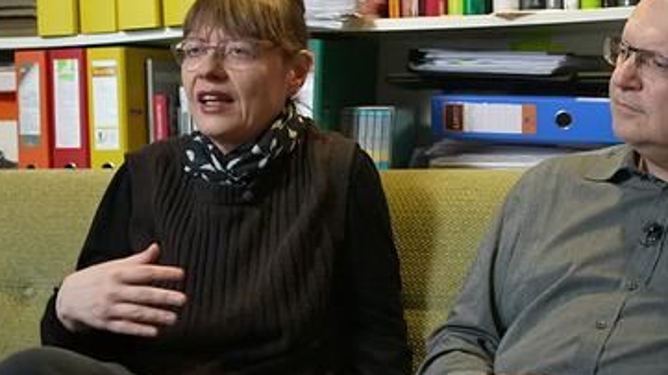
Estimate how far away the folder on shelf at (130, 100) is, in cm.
252.3
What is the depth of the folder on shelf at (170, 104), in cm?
255.9
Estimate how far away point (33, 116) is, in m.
2.592
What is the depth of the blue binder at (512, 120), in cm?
222.9
